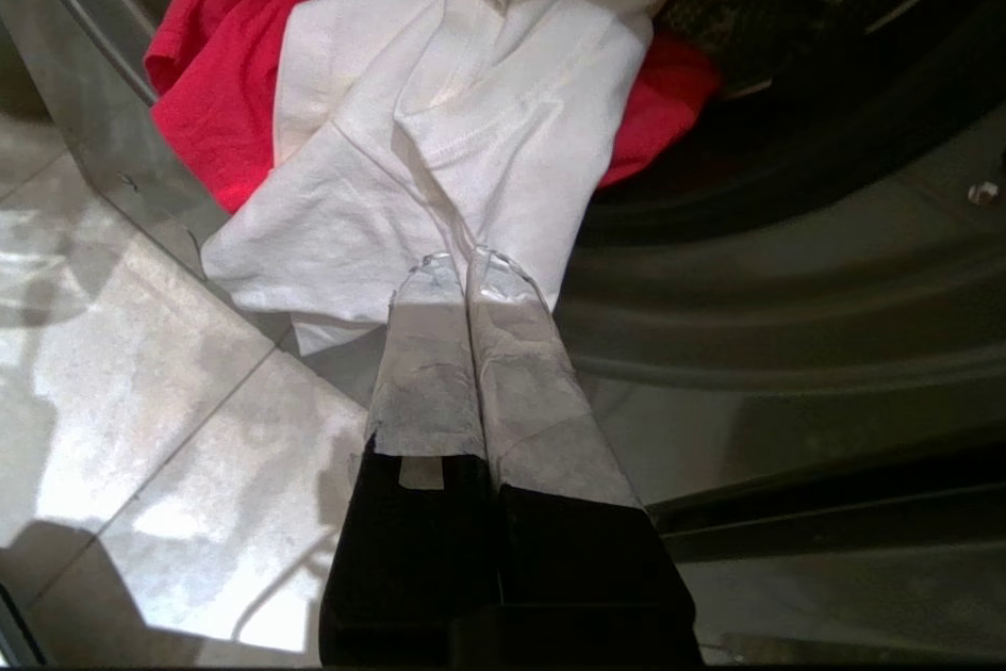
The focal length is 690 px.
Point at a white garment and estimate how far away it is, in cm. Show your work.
Position in the image: (462, 62)
Edges: (283, 42), (602, 173)
Size in the image = sqrt((602 - 283)**2 + (173 - 42)**2) = 345 px
Physical size ~ 17.6 cm
Depth = focal length * physical size / size in the image = 690 * 17.6 / 345 = 35.2 cm
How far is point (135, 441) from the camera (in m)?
0.682
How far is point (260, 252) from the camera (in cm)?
41.5
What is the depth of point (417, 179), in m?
0.347
